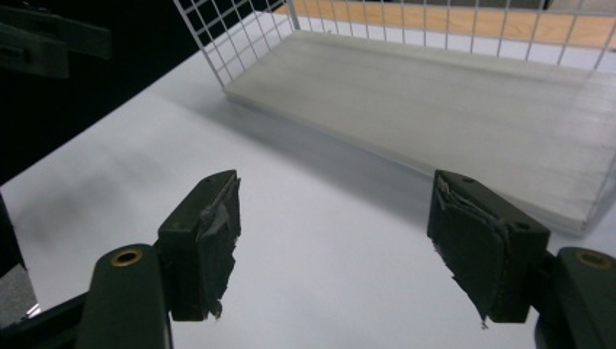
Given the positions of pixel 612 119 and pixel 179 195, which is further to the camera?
pixel 179 195

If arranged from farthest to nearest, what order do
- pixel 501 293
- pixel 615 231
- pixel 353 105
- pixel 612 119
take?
pixel 353 105, pixel 612 119, pixel 615 231, pixel 501 293

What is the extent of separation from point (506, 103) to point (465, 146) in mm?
58

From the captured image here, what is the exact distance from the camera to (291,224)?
0.872ft

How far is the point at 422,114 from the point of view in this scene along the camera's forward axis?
282 millimetres

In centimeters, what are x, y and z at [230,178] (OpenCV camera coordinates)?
(-2.2, 0.1, 9.3)

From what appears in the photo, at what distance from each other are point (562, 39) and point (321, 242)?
331 mm

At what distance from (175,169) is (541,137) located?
13.63 inches

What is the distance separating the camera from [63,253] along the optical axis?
0.319 m

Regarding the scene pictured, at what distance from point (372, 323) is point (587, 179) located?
0.168 metres

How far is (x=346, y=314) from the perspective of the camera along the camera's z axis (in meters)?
0.207

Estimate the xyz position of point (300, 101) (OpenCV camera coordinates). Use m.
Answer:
(-0.007, -0.081, 0.346)

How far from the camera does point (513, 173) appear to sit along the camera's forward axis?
0.725 ft

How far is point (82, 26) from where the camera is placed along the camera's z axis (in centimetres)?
25.2

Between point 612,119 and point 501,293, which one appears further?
point 612,119

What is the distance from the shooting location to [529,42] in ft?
0.954

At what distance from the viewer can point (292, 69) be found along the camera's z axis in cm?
39.1

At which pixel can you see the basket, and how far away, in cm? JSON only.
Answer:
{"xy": [240, 44], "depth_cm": 50.5}
